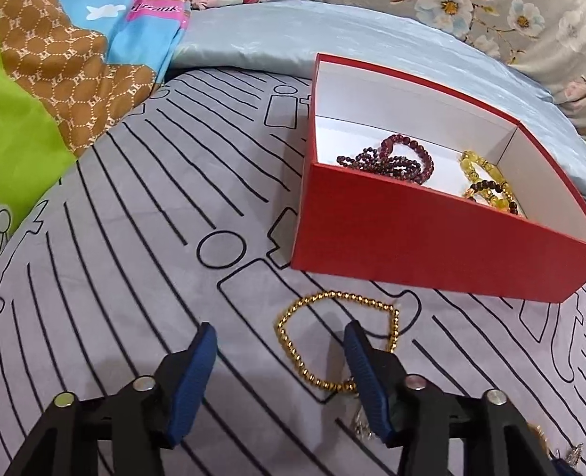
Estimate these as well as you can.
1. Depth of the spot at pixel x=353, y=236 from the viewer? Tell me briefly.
That's 122 millimeters.
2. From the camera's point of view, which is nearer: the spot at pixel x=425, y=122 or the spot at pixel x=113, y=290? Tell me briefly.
The closer one is the spot at pixel x=113, y=290.
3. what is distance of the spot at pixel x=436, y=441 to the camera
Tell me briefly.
50 millimeters.
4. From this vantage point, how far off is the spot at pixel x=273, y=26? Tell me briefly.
That's 409 millimeters.
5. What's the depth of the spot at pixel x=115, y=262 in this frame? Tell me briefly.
I'd estimate 133 millimeters.
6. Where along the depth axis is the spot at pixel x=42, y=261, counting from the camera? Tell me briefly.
Approximately 124 millimeters.
